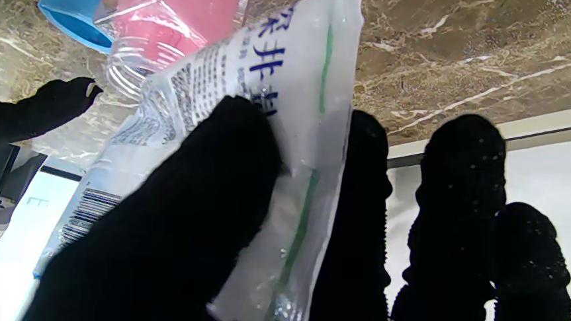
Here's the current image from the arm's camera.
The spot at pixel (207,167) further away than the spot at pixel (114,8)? no
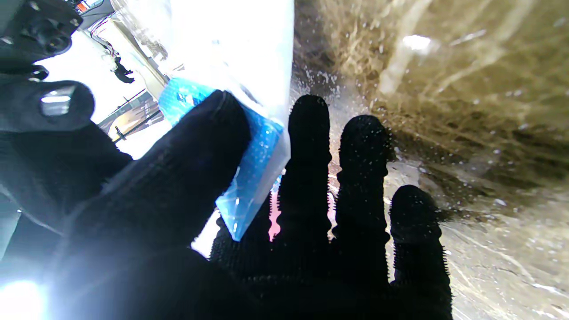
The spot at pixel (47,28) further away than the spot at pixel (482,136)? yes
